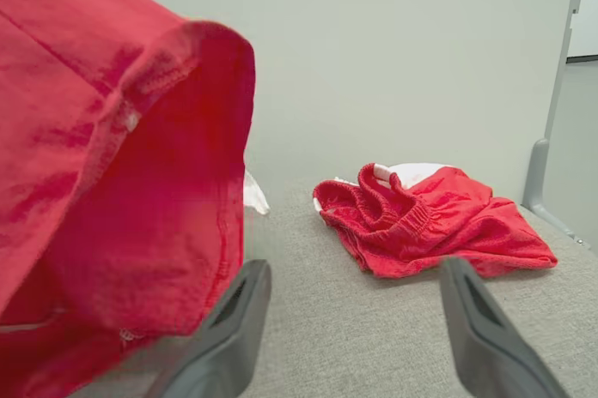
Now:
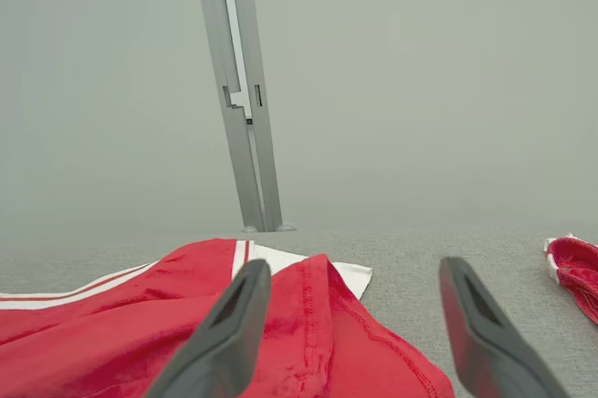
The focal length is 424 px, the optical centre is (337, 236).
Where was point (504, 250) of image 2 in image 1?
[286, 202]
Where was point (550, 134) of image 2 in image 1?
[344, 88]
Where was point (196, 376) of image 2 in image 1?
on the gripper
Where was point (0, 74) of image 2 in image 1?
out of view
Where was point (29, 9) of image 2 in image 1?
out of view
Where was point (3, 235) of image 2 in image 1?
out of view
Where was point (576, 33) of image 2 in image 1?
out of view
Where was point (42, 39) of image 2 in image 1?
out of view
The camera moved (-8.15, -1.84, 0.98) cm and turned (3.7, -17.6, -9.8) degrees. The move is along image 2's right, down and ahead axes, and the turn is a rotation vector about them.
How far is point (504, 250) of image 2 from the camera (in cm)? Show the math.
Match in image 1: (286, 202)
Lens distortion: small
Corrected for the turn = (286, 202) rotated by (-3.7, 17.6, 9.8) degrees = (421, 232)
Shift in x = 421 - 504 = -83 px
Pixels from centre = 421 - 337 = 84 px
Depth = (focal length * move right - pixels from centre * move ahead) / shift = (424 * (-8.15) - 84 * 0.98) / (-83) = (-3455.6 - 82.32) / (-83) = -3537.92 / (-83) = 42.6 cm
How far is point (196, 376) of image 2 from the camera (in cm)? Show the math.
Match in image 1: it moves with the camera, so can't triangulate
Estimated depth ≈ 7.5 cm
